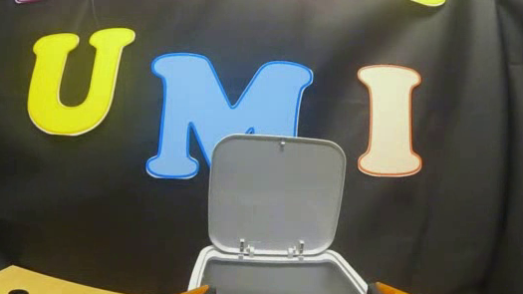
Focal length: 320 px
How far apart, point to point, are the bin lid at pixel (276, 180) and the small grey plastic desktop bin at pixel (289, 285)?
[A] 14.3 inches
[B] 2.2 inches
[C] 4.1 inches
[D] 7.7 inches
D
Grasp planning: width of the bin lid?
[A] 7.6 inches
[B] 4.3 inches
A
